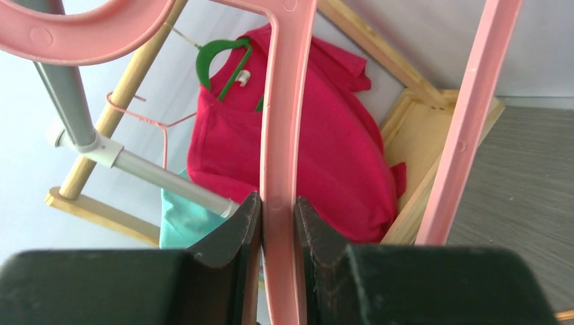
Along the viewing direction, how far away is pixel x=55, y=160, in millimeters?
Roughly 565 millimeters from the viewpoint.
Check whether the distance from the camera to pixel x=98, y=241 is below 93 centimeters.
yes
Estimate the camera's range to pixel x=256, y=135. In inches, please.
About 18.3 inches.
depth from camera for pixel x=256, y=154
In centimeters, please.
That's 45.6 centimeters.
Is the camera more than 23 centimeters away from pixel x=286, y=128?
no
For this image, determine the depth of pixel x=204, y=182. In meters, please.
About 0.395 meters.
